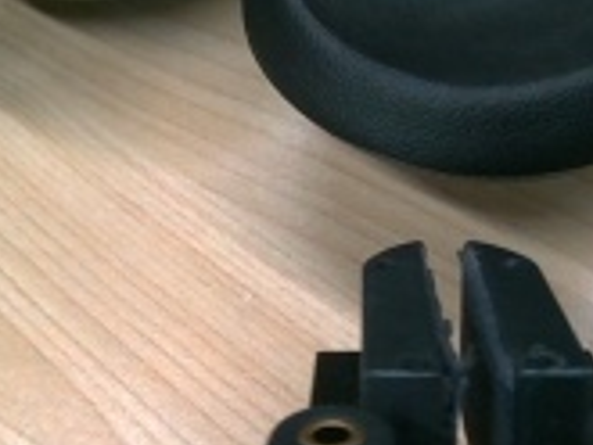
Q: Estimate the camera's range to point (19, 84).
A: The camera is 17.8 cm from point (19, 84).
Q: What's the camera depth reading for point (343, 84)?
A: That's 11.8 cm.
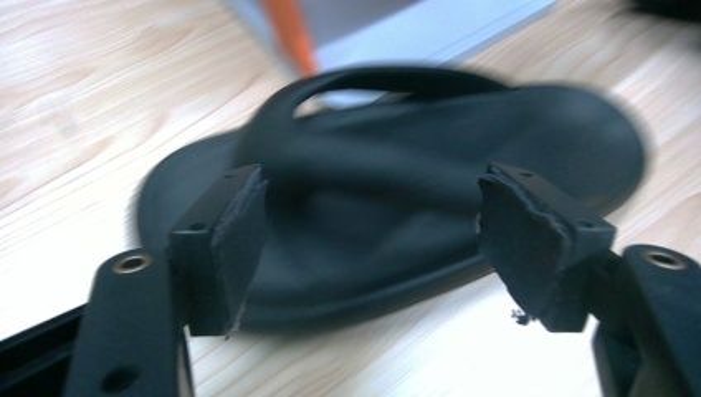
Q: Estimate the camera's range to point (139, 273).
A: The camera is 6.9 cm from point (139, 273).
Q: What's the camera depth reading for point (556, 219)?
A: That's 7.8 cm.
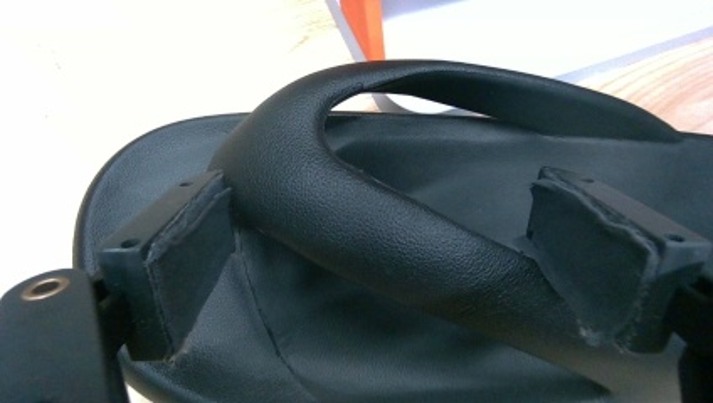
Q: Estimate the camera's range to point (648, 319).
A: The camera is 6.6 cm from point (648, 319).
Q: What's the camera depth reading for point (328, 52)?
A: That's 17.9 cm.
